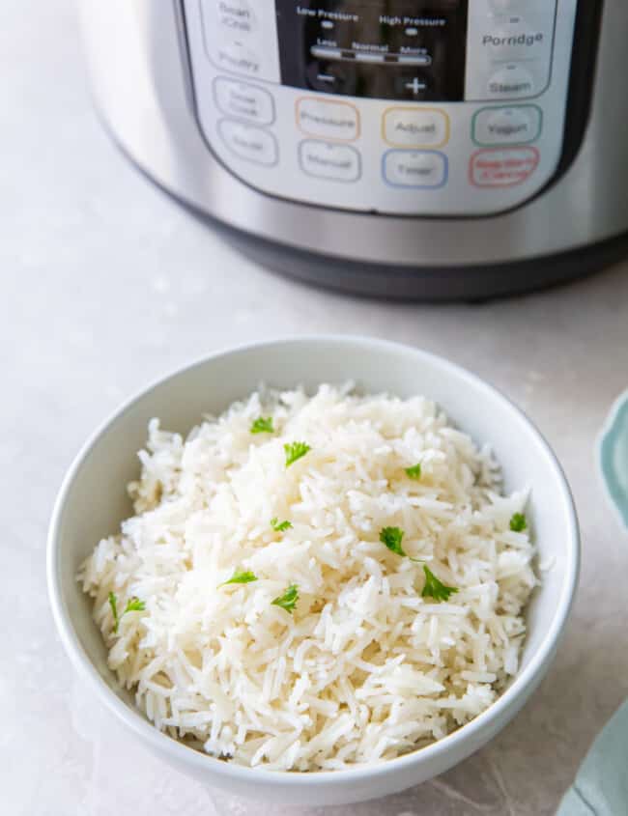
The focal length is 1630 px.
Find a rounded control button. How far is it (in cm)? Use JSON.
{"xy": [507, 125], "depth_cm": 58.9}
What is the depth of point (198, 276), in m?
0.707
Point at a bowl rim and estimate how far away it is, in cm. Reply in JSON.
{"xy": [359, 771], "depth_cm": 47.1}
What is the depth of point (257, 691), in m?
0.499
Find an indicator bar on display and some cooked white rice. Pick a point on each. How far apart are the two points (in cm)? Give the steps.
Indicator bar on display: pixel (369, 56), depth: about 57.2 cm
Cooked white rice: pixel (338, 571), depth: about 51.6 cm
Gap in the image plane: about 17.5 cm
Depth gap = 57.2 - 51.6 = 5.6 cm
Distance = sqrt(gap in the image plane^2 + depth gap^2) = sqrt(17.5^2 + 5.6^2) = 18.4 cm
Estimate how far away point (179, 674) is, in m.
0.507
